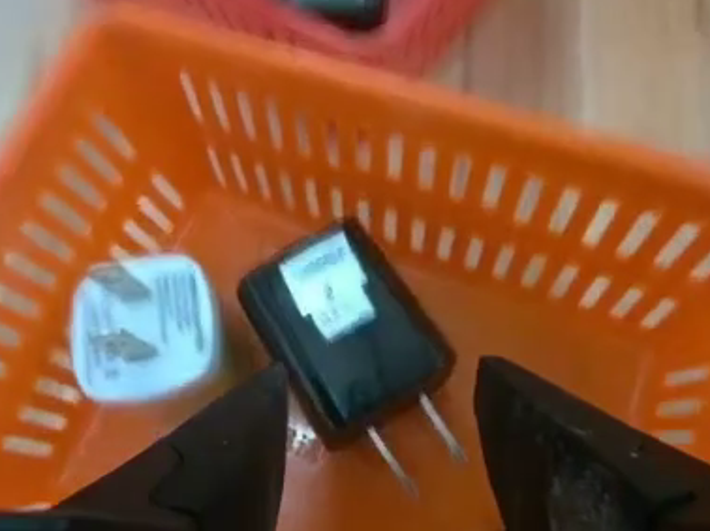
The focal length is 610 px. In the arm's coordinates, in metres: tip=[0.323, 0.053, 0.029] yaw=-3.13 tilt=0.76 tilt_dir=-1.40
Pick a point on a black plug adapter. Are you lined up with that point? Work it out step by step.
Black plug adapter: at (344, 333)
Where the gripper would land if it went straight down: (393, 398)
Gap right in the image ≈ -0.010 m
Gap up in the image ≈ 0.013 m
Image right, in the arm's axes = (cos(yaw), sin(yaw)) = (cos(-3.13), sin(-3.13)) = (-1.000, -0.012)
Image up, in the arm's axes = (-sin(yaw), cos(yaw)) = (0.012, -1.000)
Move = gap right * image right + gap up * image up = -0.010 * (-1.000, -0.012) + 0.013 * (0.012, -1.000) = (0.010, -0.013) m
New position = tip + move = (0.323, 0.053) + (0.010, -0.013) = (0.333, 0.040) m
Distance to move = sqrt(0.010^2 + (-0.013)^2) = 0.016 m
Lined up (within 0.02 m)? 0.016 < 0.02, so yes
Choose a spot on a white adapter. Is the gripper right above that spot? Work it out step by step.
White adapter: at (143, 329)
Where the gripper would land if it went straight down: (393, 398)
Gap right in the image ≈ -0.052 m
Gap up in the image ≈ 0.015 m
Image right, in the arm's axes = (cos(yaw), sin(yaw)) = (cos(-3.13), sin(-3.13)) = (-1.000, -0.012)
Image up, in the arm's axes = (-sin(yaw), cos(yaw)) = (0.012, -1.000)
Move = gap right * image right + gap up * image up = -0.052 * (-1.000, -0.012) + 0.015 * (0.012, -1.000) = (0.052, -0.014) m
New position = tip + move = (0.323, 0.053) + (0.052, -0.014) = (0.375, 0.039) m
Distance to move = sqrt(0.052^2 + (-0.014)^2) = 0.054 m
Lined up (within 0.02 m)? 0.054 >= 0.02, so no
